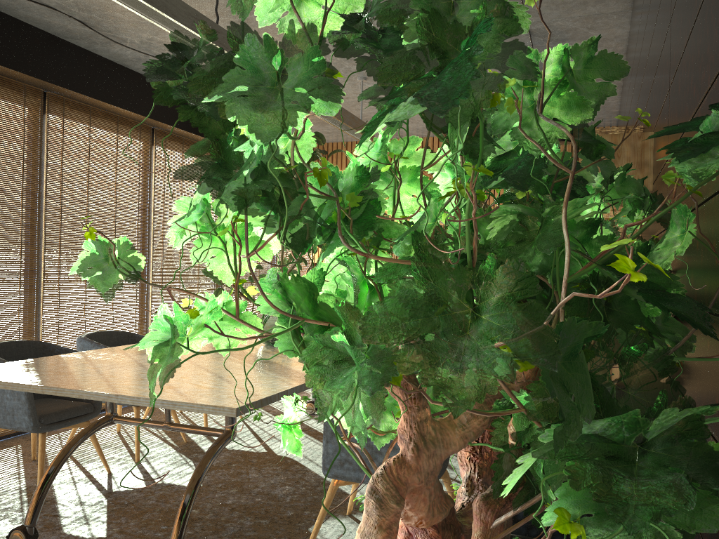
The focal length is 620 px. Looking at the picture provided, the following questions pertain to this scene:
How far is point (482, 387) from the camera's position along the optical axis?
13.9 inches

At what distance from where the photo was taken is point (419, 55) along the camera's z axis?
0.48 metres

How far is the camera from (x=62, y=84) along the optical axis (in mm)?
5498

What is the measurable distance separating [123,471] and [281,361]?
168cm

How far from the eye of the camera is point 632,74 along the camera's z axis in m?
4.42

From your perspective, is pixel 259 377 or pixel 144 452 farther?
pixel 144 452

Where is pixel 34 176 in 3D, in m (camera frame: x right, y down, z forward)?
(-2.88, -0.83, 5.53)

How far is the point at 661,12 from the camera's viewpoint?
89.6 inches

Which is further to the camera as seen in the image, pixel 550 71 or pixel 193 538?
pixel 193 538

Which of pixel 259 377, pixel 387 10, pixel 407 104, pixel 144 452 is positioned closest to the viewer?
pixel 407 104

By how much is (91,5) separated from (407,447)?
514 centimetres

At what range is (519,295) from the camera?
368 mm

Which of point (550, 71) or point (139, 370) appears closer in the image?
point (550, 71)

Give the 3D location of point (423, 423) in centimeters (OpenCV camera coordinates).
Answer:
(7, 16, 65)

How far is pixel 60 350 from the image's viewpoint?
4.64 metres

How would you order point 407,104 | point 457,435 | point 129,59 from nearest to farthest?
1. point 407,104
2. point 457,435
3. point 129,59

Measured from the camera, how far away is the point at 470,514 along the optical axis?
697 mm

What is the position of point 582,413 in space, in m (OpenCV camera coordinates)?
(0.13, 0.09, 0.37)

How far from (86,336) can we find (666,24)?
4.63m

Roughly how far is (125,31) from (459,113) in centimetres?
559

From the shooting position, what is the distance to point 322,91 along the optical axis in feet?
1.55

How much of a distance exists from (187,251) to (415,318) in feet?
24.7

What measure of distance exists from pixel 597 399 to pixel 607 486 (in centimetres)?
6
